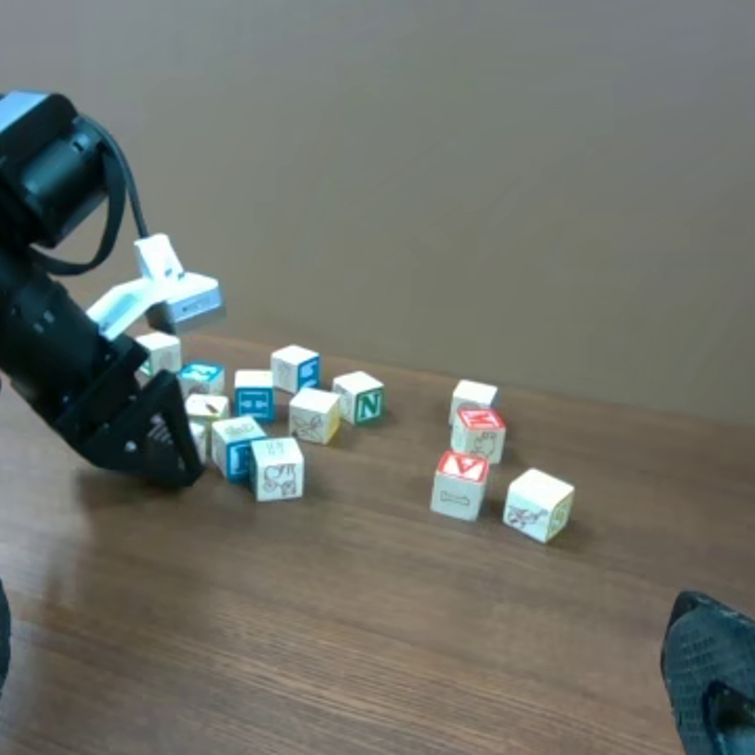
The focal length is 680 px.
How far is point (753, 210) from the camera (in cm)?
50.4
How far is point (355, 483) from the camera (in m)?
0.468
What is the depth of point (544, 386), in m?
0.613
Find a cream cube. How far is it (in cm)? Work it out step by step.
Location: (537, 510)
Edges: (507, 492), (567, 518)
Span in the image = √((567 - 507)² + (518 - 492)²) = 65 px
Actual span ≈ 4.0 cm
Distance from the camera = focal length × actual span / span in the image = 680 × 4.0 / 65 = 41.8 cm
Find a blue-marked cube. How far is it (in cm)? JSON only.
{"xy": [294, 363], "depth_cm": 57.1}
